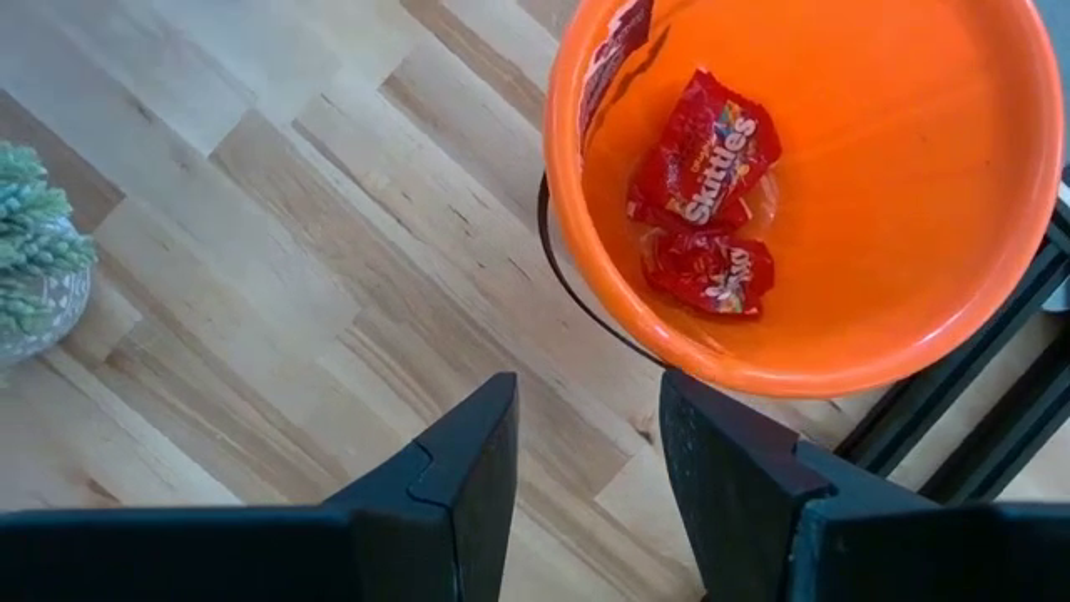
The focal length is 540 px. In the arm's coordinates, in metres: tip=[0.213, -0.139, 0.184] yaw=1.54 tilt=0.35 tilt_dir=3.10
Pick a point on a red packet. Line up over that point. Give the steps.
Red packet: at (714, 153)
Spot straight below the gripper: (565, 331)
Offset right in the image ≈ 0.075 m
Offset up in the image ≈ 0.093 m
Image right, in the arm's axes = (cos(yaw), sin(yaw)) = (cos(1.54), sin(1.54)) = (0.031, 1.000)
Image up, in the arm's axes = (-sin(yaw), cos(yaw)) = (-1.000, 0.031)
Move = offset right * image right + offset up * image up = 0.075 * (0.031, 1.000) + 0.093 * (-1.000, 0.031) = (-0.091, 0.078) m
Target = tip + move = (0.213, -0.139) + (-0.091, 0.078) = (0.122, -0.061) m
Length of the move = sqrt((-0.091)^2 + 0.078^2) = 0.120 m
Already lined up (within 0.02 m)? 0.120 >= 0.02, so no
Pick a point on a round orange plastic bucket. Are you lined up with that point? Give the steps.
Round orange plastic bucket: at (905, 86)
Spot straight below the gripper: (565, 331)
Offset right in the image ≈ 0.131 m
Offset up in the image ≈ 0.103 m
Image right, in the arm's axes = (cos(yaw), sin(yaw)) = (cos(1.54), sin(1.54)) = (0.031, 1.000)
Image up, in the arm's axes = (-sin(yaw), cos(yaw)) = (-1.000, 0.031)
Move = offset right * image right + offset up * image up = 0.131 * (0.031, 1.000) + 0.103 * (-1.000, 0.031) = (-0.099, 0.134) m
Target = tip + move = (0.213, -0.139) + (-0.099, 0.134) = (0.114, -0.005) m
Length of the move = sqrt((-0.099)^2 + 0.134^2) = 0.167 m
Lined up (within 0.02 m)? 0.167 >= 0.02, so no
